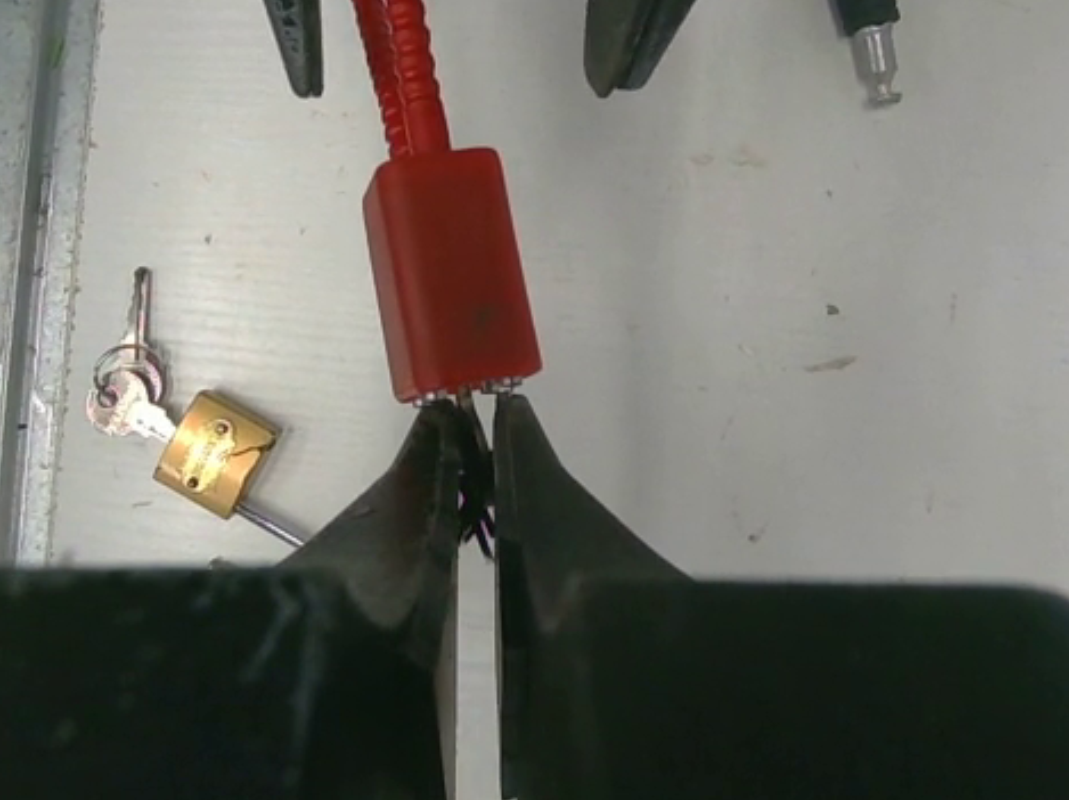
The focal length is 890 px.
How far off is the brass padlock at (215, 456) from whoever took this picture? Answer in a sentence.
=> The depth of the brass padlock at (215, 456) is 259mm.
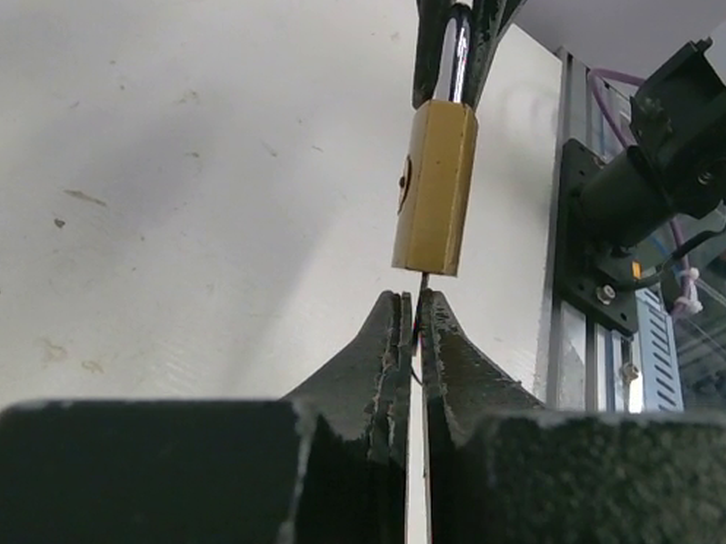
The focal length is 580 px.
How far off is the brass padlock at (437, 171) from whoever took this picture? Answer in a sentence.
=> The depth of the brass padlock at (437, 171) is 128mm.
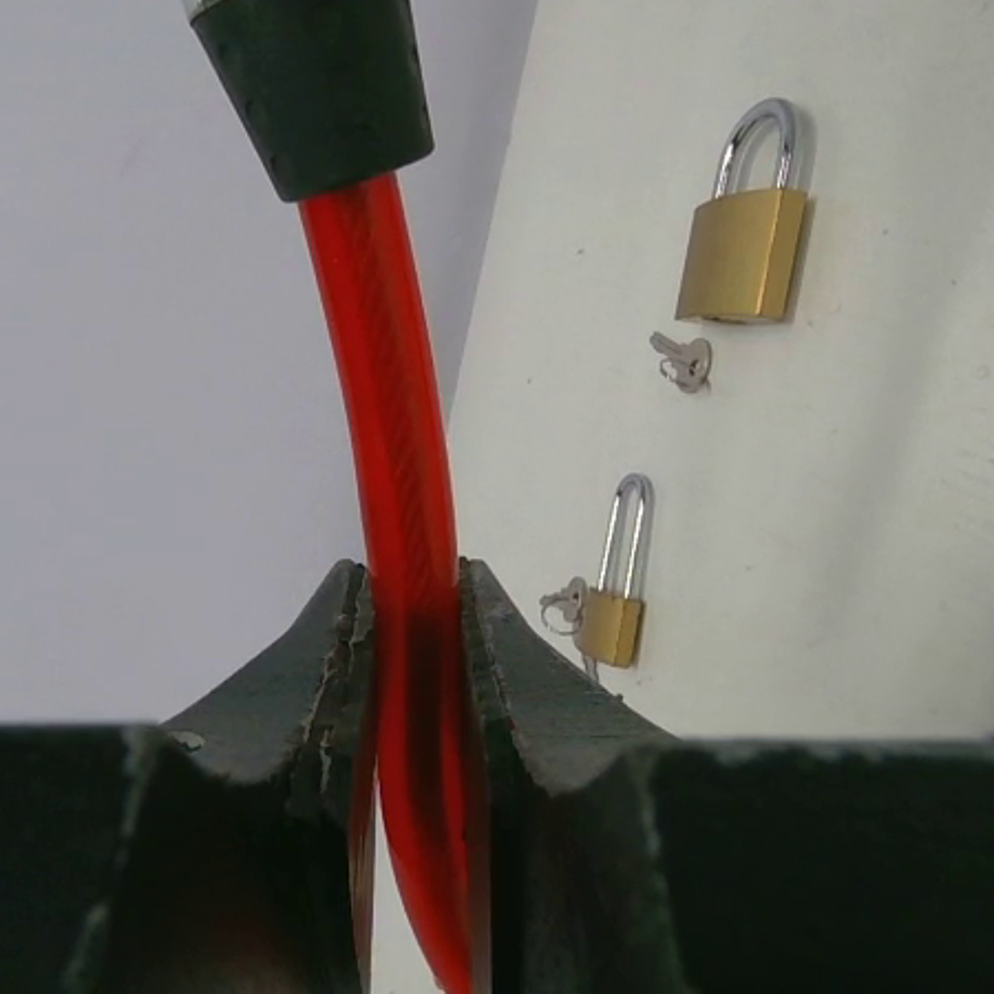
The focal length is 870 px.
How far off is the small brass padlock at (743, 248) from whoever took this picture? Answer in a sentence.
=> The depth of the small brass padlock at (743, 248) is 272mm.
